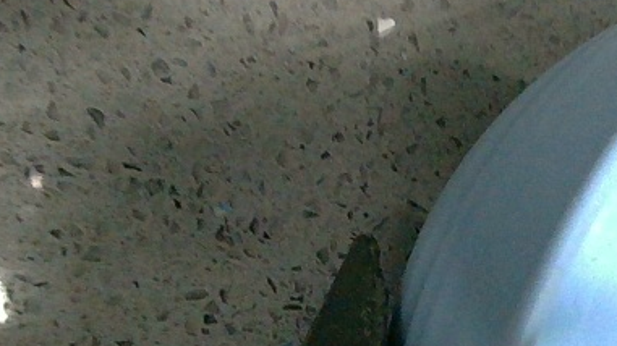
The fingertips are one inch off the countertop.
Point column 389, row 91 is zero inches above the countertop.
